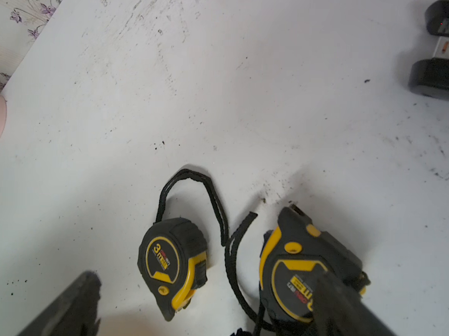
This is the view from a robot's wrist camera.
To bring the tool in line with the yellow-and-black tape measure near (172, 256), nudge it left.
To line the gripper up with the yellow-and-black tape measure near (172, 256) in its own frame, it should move 1.0 in to the left and 3.6 in down.
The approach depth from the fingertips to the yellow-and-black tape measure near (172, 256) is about 3.6 in.
